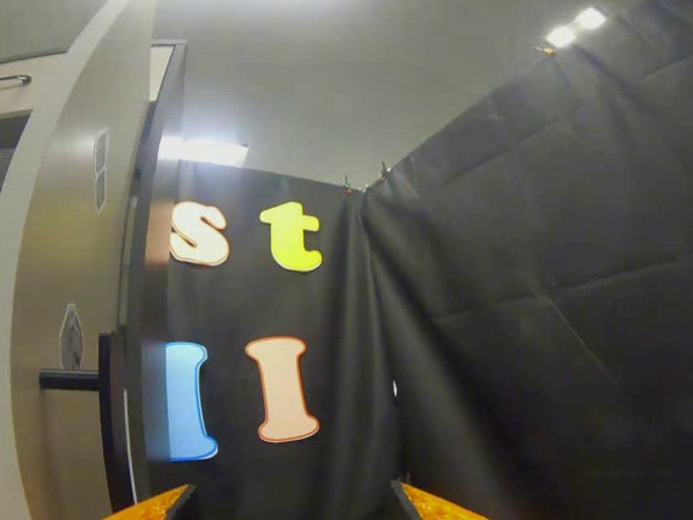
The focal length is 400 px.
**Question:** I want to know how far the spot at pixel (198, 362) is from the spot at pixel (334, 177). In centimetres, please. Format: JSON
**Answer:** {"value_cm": 100.8}

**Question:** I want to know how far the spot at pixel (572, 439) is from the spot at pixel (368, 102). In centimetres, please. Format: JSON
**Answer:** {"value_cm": 202.9}

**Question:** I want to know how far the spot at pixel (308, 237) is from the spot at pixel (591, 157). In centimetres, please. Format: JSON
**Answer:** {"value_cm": 84.7}

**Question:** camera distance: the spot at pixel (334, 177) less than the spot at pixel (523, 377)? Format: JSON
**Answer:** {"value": false}

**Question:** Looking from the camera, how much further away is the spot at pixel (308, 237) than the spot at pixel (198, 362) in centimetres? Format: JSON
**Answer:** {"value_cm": 39.4}

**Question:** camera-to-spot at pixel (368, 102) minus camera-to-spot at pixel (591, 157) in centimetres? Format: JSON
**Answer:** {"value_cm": 141.1}

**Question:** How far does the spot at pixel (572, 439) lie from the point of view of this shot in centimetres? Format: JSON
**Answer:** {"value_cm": 56.0}

